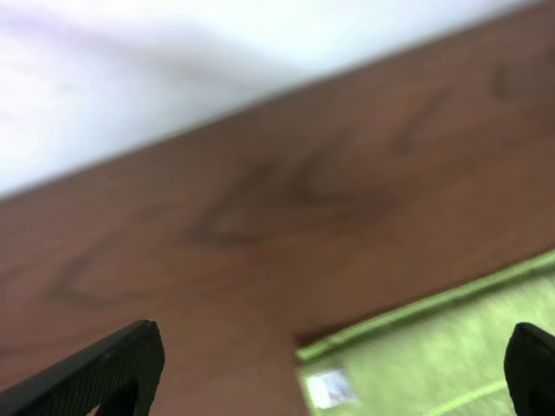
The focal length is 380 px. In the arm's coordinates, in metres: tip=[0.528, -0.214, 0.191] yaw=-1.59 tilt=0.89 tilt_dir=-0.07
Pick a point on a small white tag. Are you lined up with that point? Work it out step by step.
Small white tag: at (330, 388)
Where the gripper would land if it went straight down: (310, 367)
Error right in the picture ≈ 0.013 m
Error up in the picture ≈ -0.013 m
Picture right, in the arm's axes = (cos(yaw), sin(yaw)) = (cos(-1.59), sin(-1.59)) = (-0.019, -1.000)
Picture up, in the arm's axes = (-sin(yaw), cos(yaw)) = (1.000, -0.019)
Move = error right * picture right + error up * picture up = 0.013 * (-0.019, -1.000) + (-0.013) * (1.000, -0.019) = (-0.013, -0.013) m
New position = tip + move = (0.528, -0.214) + (-0.013, -0.013) = (0.515, -0.227) m
Distance to move = sqrt((-0.013)^2 + (-0.013)^2) = 0.018 m
Lined up (within 0.02 m)? 0.018 < 0.02, so yes
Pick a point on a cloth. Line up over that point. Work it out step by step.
Cloth: at (412, 363)
Where the gripper would land if it went straight down: (310, 367)
Error right in the picture ≈ 0.071 m
Error up in the picture ≈ 0.003 m
Picture right, in the arm's axes = (cos(yaw), sin(yaw)) = (cos(-1.59), sin(-1.59)) = (-0.019, -1.000)
Picture up, in the arm's axes = (-sin(yaw), cos(yaw)) = (1.000, -0.019)
Move = error right * picture right + error up * picture up = 0.071 * (-0.019, -1.000) + 0.003 * (1.000, -0.019) = (0.002, -0.071) m
New position = tip + move = (0.528, -0.214) + (0.002, -0.071) = (0.530, -0.285) m
Distance to move = sqrt(0.002^2 + (-0.071)^2) = 0.071 m
Already lined up (within 0.02 m)? 0.071 >= 0.02, so no
